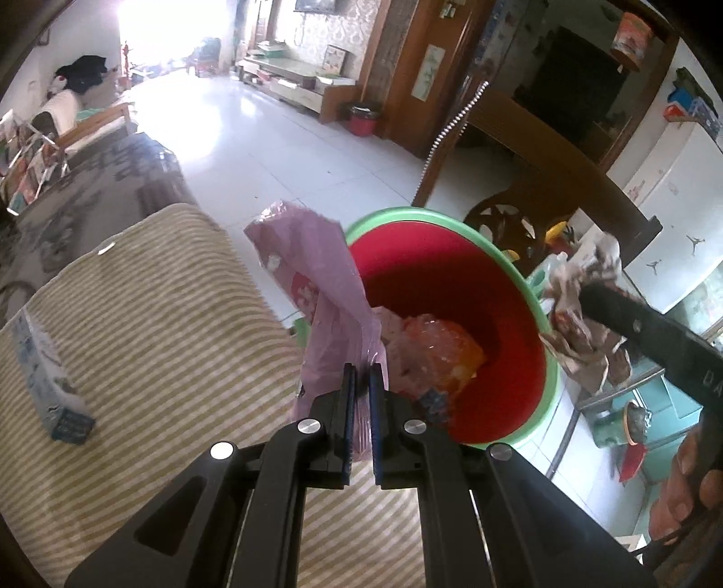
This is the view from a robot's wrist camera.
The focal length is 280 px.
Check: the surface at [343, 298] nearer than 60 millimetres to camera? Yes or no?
No
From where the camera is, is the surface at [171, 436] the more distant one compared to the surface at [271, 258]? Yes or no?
Yes
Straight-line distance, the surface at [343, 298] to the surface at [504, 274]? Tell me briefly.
The distance is about 246 millimetres.
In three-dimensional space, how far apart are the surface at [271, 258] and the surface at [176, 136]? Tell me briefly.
roughly 2524 millimetres
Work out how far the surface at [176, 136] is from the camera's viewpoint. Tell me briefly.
I'd estimate 1626 millimetres.
